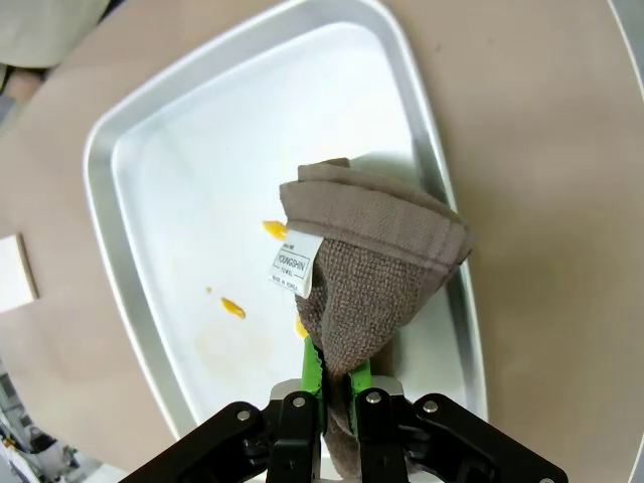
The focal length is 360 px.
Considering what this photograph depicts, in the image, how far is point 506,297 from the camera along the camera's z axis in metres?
0.211

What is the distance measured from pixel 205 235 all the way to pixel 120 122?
0.434 ft

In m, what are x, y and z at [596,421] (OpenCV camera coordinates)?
(0.207, 0.130, 0.198)

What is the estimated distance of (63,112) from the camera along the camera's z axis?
0.333m

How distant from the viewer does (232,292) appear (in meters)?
0.285

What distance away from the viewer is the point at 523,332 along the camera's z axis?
0.691 ft

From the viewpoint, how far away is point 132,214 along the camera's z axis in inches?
12.25

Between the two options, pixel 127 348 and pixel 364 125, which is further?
pixel 127 348

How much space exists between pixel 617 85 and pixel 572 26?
45 millimetres

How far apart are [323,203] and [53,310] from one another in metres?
0.513

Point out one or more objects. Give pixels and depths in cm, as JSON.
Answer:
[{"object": "white printed label", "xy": [287, 265], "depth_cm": 12.7}]

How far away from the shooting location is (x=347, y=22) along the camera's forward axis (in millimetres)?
202

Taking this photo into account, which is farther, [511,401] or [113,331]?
[113,331]

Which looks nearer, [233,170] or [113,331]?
[233,170]

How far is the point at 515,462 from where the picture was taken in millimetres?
69

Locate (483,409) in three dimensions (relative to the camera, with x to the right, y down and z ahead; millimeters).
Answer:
(109, 108, 215)

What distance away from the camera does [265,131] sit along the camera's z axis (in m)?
0.245

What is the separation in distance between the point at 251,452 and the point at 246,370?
22.1cm
